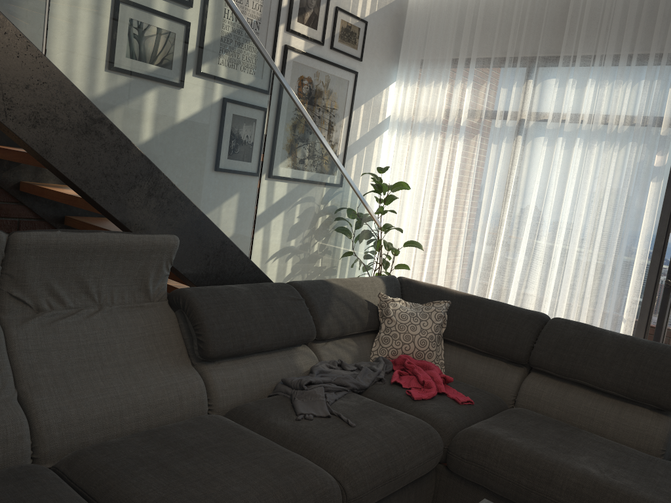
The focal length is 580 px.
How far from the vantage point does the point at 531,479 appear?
207 centimetres

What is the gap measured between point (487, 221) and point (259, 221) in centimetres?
245

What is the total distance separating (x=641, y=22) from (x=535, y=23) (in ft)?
2.59

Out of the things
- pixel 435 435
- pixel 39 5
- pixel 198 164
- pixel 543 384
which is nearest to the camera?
pixel 39 5

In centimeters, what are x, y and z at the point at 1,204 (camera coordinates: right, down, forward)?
(-175, -25, 305)

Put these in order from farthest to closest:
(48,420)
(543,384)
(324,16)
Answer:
(324,16) > (543,384) > (48,420)

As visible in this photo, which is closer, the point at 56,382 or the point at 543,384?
the point at 56,382

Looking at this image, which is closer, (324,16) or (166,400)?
(166,400)

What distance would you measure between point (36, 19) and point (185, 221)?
921 mm

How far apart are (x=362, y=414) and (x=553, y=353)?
1.07 m

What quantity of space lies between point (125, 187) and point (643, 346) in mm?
2341

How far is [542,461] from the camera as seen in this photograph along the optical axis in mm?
2086

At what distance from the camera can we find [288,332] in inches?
101

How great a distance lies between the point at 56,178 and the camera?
322 centimetres

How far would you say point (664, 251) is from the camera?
4142mm

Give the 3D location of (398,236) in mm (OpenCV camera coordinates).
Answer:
(572, -139, 5256)

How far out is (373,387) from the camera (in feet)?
8.54

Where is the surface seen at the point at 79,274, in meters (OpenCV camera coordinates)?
(-0.90, 0.08, 2.05)

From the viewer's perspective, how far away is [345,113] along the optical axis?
4.94m

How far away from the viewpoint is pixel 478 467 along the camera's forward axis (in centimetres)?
219

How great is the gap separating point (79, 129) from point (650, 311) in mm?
3927

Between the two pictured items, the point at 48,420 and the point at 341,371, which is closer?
the point at 48,420

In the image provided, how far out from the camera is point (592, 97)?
4.21m
